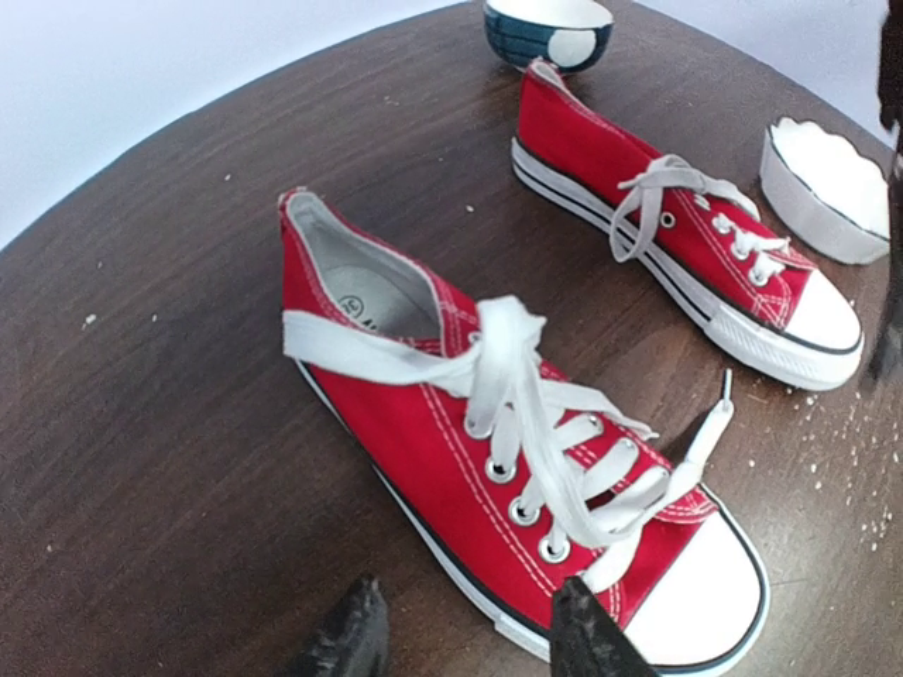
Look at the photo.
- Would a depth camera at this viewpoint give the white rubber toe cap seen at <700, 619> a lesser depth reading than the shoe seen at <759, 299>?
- yes
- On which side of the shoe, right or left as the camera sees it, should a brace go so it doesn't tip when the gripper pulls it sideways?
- left
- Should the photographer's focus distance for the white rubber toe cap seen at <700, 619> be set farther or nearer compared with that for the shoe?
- nearer
